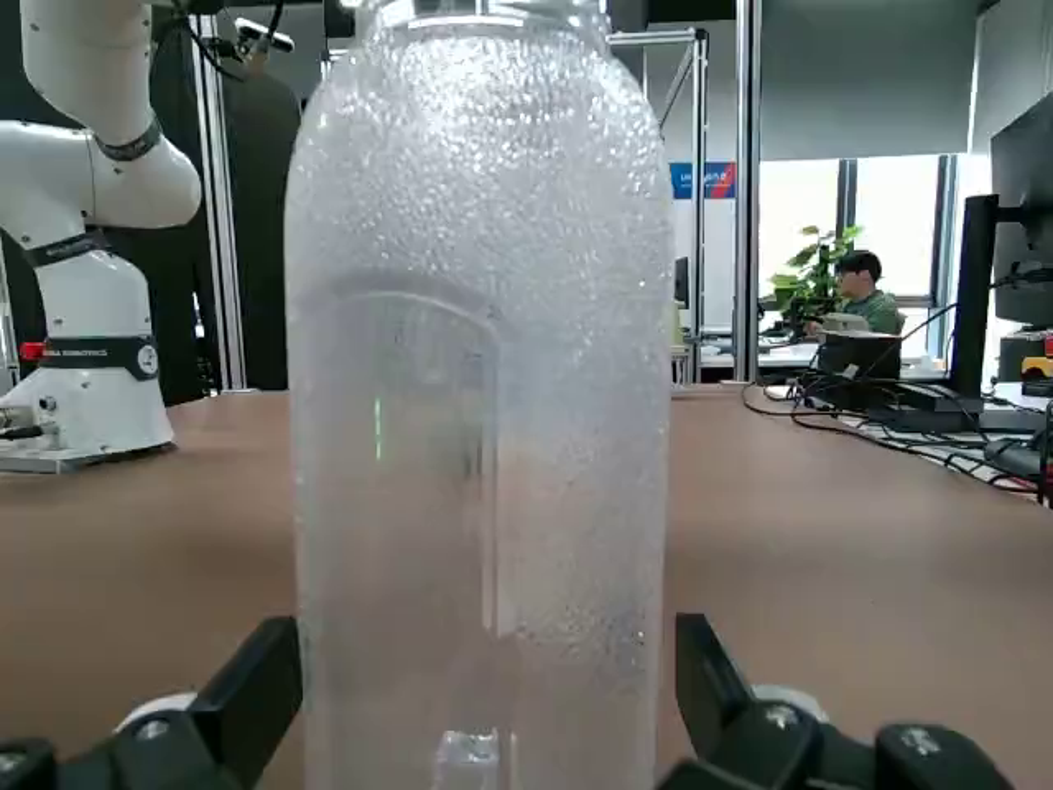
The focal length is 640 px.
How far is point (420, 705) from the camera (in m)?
0.123
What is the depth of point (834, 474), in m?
0.648
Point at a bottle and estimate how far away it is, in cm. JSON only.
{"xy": [481, 198], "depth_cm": 10.9}
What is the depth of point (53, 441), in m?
0.714
